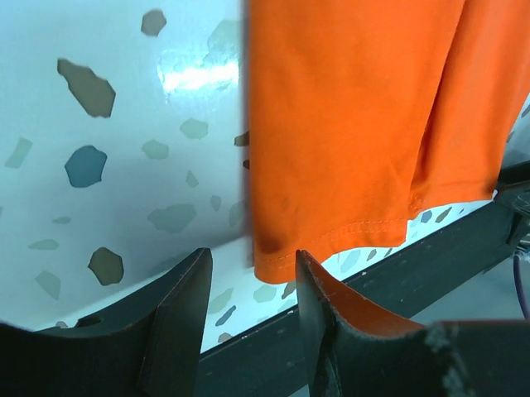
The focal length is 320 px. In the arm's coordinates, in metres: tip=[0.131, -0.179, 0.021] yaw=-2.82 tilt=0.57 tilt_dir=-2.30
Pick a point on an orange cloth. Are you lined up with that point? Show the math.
Orange cloth: pixel (385, 105)
Where the gripper would land: (237, 234)
Gap right in the picture ≈ 0.076 m
Gap up in the picture ≈ 0.057 m
Picture right, in the arm's axes = (cos(yaw), sin(yaw)) = (cos(-2.82), sin(-2.82)) = (-0.949, -0.316)
Picture up, in the arm's axes = (-sin(yaw), cos(yaw)) = (0.316, -0.949)
Move = gap right * picture right + gap up * picture up = 0.076 * (-0.949, -0.316) + 0.057 * (0.316, -0.949) = (-0.054, -0.078) m
Goal = tip + move = (0.131, -0.179) + (-0.054, -0.078) = (0.077, -0.257) m
Length of the move = sqrt((-0.054)^2 + (-0.078)^2) = 0.095 m
Lined up (within 0.02 m)? 0.095 >= 0.02, so no
